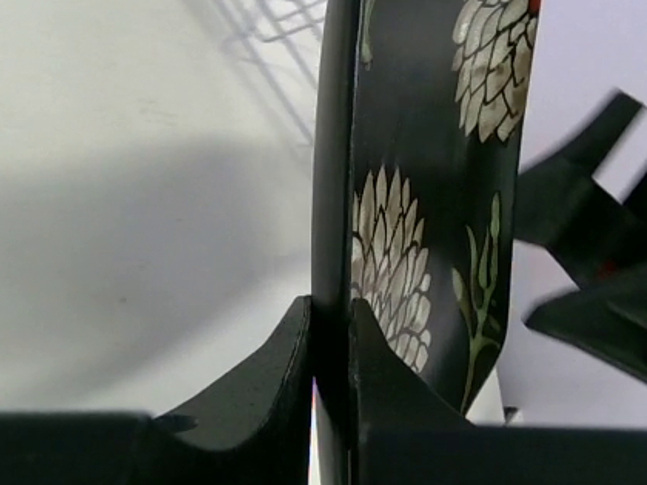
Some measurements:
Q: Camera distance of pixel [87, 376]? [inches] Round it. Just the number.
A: 12
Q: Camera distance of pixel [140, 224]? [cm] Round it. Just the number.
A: 34
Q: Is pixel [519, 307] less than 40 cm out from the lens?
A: no
